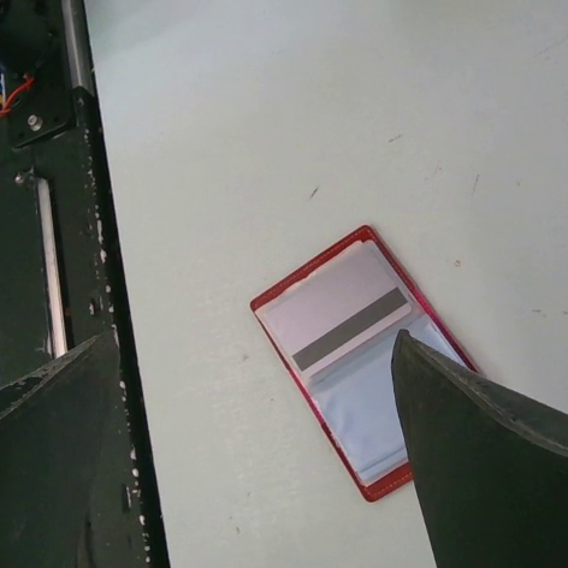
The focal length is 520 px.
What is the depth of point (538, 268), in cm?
33.2
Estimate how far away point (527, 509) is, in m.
0.076
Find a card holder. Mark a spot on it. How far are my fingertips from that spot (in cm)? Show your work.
Where the fingertips would meet: pixel (252, 348), depth ≈ 14.9 cm
Card holder: pixel (333, 312), depth ≈ 35.7 cm
Forward = object depth - fingertip depth = 35.7 - 14.9 = 20.8 cm
Right of the fingertips ≈ 5.4 cm
Down from the fingertips ≈ -0.1 cm
Straight-line distance = sqrt(forward^2 + right^2 + down^2) = sqrt(20.8^2 + 5.4^2 + (-0.1)^2) = 21.5 cm
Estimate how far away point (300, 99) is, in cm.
41.5
